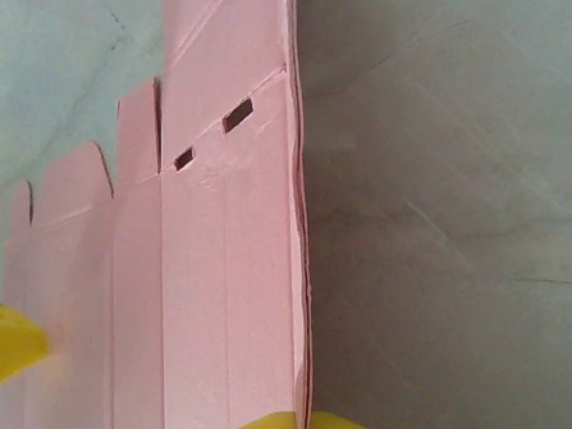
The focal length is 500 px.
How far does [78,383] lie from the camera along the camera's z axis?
247 mm

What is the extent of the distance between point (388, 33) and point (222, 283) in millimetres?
90

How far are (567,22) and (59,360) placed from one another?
26.7cm

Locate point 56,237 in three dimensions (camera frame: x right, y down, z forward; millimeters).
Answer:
(-127, 13, 280)

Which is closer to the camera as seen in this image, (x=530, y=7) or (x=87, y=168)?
(x=530, y=7)

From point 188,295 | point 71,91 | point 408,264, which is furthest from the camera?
point 71,91

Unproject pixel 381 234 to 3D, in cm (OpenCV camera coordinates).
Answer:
(2.7, 0.6, 13.9)

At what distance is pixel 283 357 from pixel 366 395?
2.7 centimetres

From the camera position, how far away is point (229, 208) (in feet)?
0.530

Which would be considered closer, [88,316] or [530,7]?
[530,7]

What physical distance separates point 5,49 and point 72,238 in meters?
0.183

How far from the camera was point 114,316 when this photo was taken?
8.92 inches

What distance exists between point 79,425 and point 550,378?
22.1 cm

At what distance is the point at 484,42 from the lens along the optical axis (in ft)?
0.410

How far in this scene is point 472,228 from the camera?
4.79 inches

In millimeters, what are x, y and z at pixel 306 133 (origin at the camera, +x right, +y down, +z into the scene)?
(7, -25, 162)

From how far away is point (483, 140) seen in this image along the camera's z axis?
0.402ft

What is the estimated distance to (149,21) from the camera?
23.4 cm

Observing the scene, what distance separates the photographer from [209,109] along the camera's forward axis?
7.03 inches

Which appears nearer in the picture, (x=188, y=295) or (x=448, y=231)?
(x=448, y=231)

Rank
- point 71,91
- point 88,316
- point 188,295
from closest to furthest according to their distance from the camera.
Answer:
point 188,295 → point 88,316 → point 71,91

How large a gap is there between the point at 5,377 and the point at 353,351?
0.198m

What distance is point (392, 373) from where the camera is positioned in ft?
0.434
